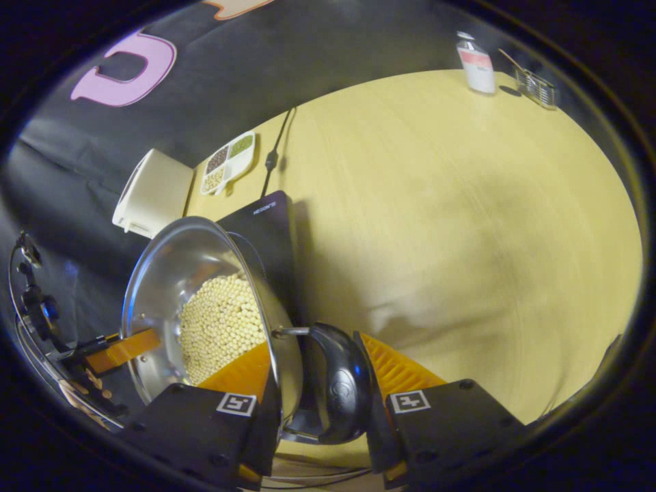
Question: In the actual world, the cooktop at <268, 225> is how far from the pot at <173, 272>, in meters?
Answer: approx 0.147 m

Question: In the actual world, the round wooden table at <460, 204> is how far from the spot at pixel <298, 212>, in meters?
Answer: approx 0.211 m

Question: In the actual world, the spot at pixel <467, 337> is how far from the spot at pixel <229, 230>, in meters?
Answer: approx 0.311 m

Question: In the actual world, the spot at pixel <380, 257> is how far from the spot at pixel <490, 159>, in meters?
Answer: approx 0.218 m

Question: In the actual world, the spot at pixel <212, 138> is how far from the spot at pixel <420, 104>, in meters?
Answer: approx 0.481 m

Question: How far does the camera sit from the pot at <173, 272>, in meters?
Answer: That's 0.232 m.

